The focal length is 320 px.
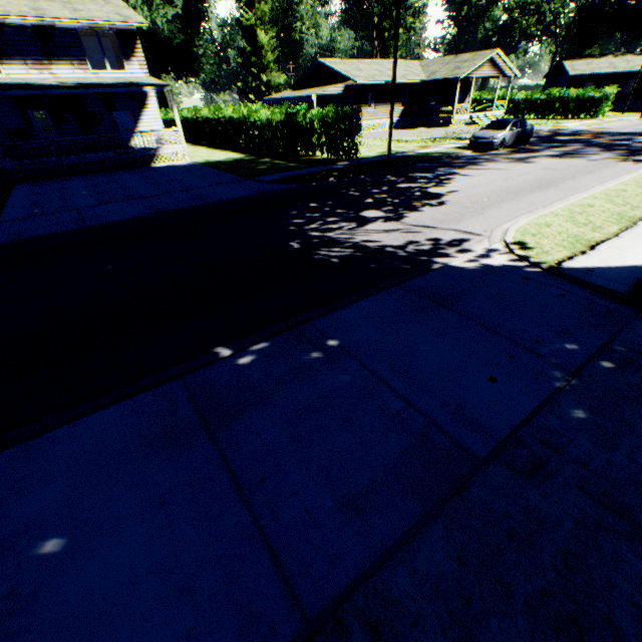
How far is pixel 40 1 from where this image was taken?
20984 millimetres

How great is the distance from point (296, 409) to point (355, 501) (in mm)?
1240

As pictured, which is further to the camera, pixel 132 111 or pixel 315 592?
pixel 132 111

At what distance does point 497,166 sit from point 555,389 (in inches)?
639

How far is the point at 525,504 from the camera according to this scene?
2.97m

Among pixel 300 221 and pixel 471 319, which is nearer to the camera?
pixel 471 319

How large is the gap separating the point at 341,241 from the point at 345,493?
22.0ft

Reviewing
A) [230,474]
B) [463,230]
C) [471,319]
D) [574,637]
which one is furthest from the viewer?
[463,230]

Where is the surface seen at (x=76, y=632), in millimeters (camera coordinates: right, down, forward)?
(-1783, 2274, 2344)

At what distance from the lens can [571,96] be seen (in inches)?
1494

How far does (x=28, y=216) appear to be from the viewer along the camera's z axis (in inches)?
489

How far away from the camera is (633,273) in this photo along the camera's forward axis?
6.27 m

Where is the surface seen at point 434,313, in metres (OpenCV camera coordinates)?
(1.95, -0.13, 5.48)

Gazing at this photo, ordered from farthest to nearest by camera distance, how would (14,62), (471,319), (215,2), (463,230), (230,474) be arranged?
(215,2) → (14,62) → (463,230) → (471,319) → (230,474)

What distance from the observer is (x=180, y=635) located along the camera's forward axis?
2318 millimetres

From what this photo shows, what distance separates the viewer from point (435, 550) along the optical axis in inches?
106

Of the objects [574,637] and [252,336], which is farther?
[252,336]

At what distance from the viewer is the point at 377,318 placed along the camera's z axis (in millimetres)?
5461

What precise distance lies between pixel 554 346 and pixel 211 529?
16.4 feet

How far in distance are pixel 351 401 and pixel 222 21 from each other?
103 metres

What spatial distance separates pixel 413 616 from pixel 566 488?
6.22ft

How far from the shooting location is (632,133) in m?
24.1

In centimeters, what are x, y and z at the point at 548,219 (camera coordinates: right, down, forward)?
(642, -288, 907)
